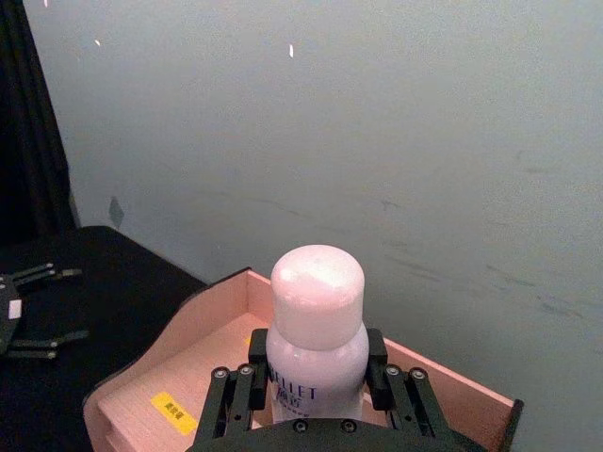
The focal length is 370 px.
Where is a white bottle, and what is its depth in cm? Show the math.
Location: (317, 344)
Endpoints: (268, 334), (366, 331)
Size in pixels = √((366 − 268)² + (334 − 331)²) = 98 px
True size ≈ 3.7 cm
Distance = focal length × true size ÷ size in pixels = 370 × 3.7 ÷ 98 = 14.0 cm
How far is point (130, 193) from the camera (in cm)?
72.6
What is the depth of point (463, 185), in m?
0.326
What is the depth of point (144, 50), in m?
0.559
